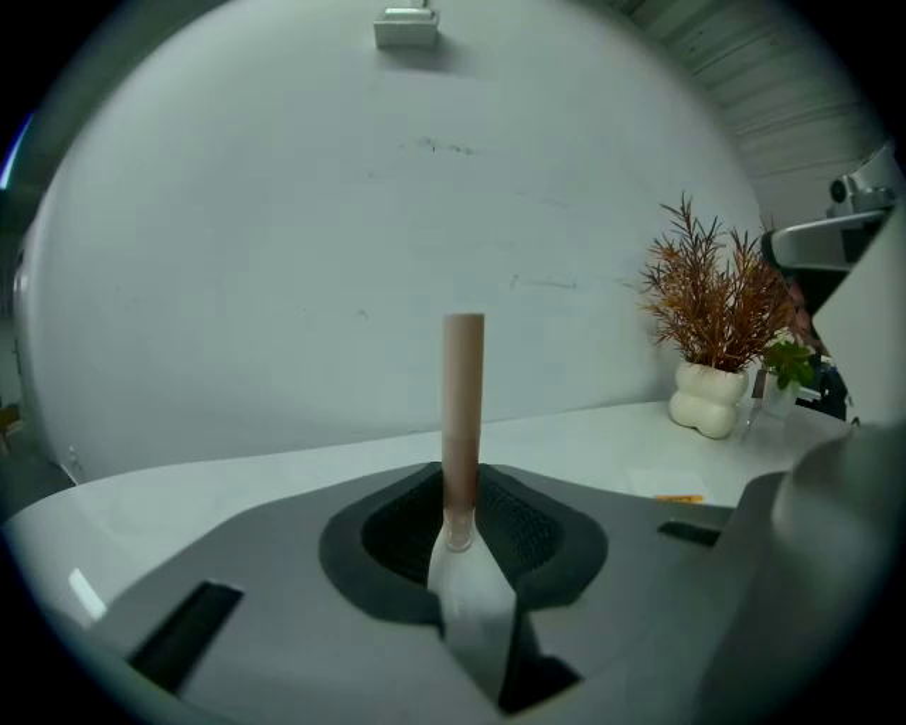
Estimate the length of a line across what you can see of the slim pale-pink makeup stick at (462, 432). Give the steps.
True size: about 1.7 cm
Edge pixels: (441, 432), (478, 432)
Size in the image = 478 - 441 = 37 px
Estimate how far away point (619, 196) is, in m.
0.221
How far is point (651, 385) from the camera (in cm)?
28.7
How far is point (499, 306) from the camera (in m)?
0.220
